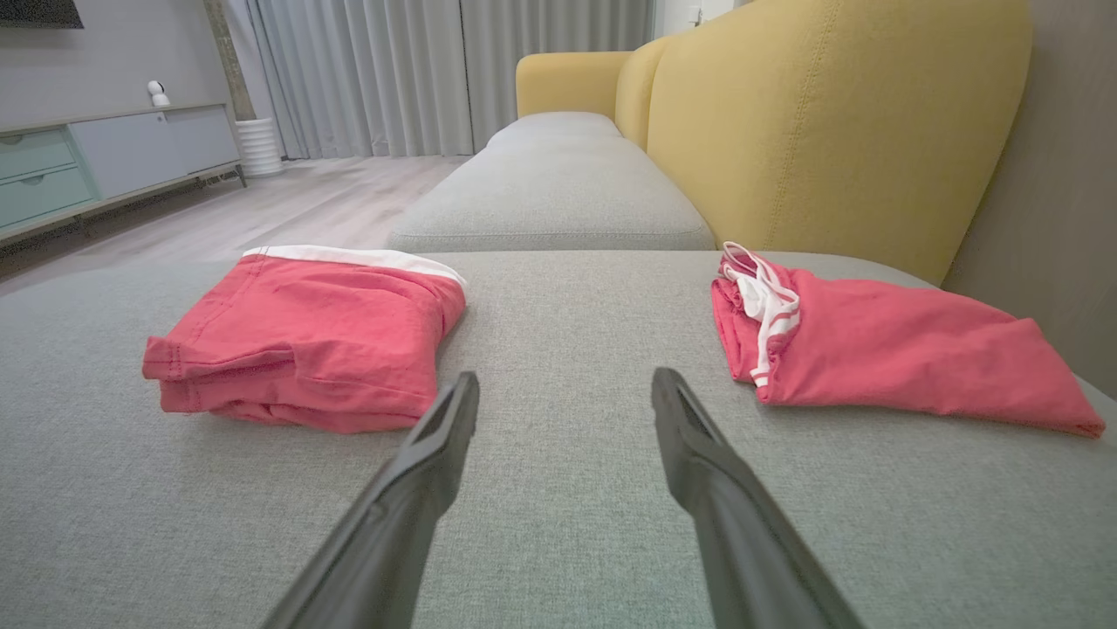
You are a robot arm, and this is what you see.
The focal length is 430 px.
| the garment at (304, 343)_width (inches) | 5.8 |
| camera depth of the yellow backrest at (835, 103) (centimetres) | 51.6 |
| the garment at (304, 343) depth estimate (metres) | 0.208 |
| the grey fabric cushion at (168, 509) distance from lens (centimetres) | 20.0 |
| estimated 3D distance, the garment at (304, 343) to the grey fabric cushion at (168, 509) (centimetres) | 10.3 |
